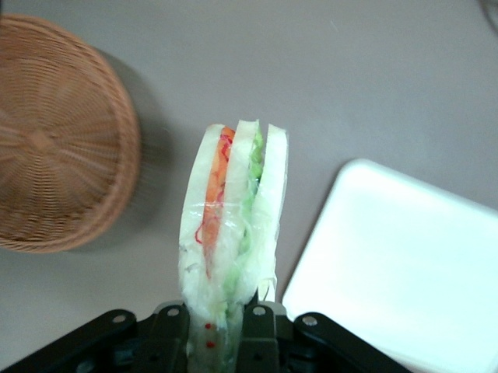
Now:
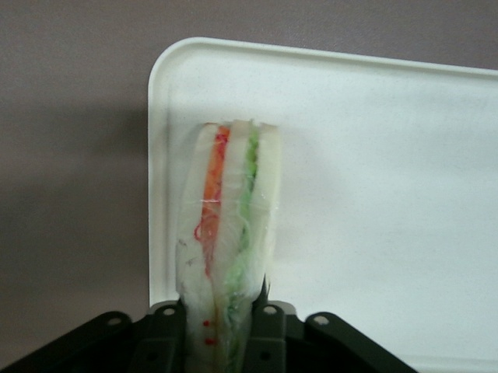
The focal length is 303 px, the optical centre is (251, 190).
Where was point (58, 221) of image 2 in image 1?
hidden
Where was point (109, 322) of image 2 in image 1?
on the gripper
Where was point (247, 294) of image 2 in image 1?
moved
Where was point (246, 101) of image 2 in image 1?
[376, 187]
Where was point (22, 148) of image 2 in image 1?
hidden
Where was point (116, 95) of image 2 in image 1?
[317, 167]
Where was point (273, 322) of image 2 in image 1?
on the gripper
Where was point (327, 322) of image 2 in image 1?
on the gripper
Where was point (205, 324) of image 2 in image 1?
moved
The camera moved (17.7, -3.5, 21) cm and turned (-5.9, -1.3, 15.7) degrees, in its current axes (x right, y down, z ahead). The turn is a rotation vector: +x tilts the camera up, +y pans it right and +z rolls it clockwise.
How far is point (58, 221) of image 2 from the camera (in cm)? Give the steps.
Same point in image 1: hidden, so can't triangulate
Depth ~ 23.1 cm
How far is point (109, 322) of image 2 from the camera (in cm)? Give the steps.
Same point in image 1: it moves with the camera, so can't triangulate
Depth ~ 10.7 cm
